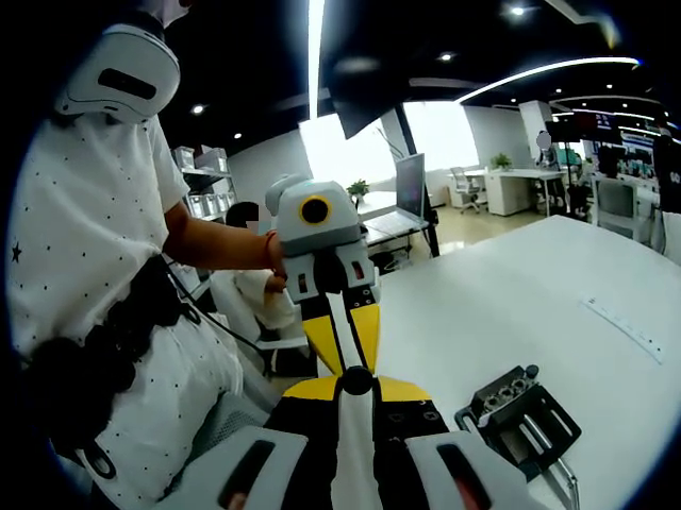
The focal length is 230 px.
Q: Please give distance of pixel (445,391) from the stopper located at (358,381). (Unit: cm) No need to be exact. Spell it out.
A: twenty-five centimetres
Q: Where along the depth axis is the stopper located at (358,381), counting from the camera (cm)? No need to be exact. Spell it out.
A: twelve centimetres
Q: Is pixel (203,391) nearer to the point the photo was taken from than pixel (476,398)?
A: yep
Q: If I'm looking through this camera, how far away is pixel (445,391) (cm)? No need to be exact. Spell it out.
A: twenty-nine centimetres
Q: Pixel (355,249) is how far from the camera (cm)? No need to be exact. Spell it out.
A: twenty-two centimetres
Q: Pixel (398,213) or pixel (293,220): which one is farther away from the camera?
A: pixel (398,213)
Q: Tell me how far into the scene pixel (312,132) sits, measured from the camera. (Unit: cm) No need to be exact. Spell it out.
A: three hundred eighty-seven centimetres
